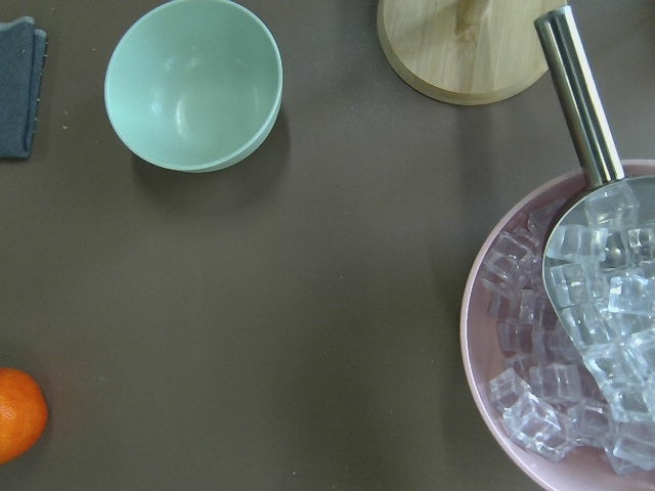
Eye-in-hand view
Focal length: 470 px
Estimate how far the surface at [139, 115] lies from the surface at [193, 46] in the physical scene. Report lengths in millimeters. Roughly 72 mm.
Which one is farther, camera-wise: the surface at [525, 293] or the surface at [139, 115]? The surface at [139, 115].
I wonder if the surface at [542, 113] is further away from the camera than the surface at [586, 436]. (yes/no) Yes.
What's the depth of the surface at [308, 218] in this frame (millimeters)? Roughly 385 mm.
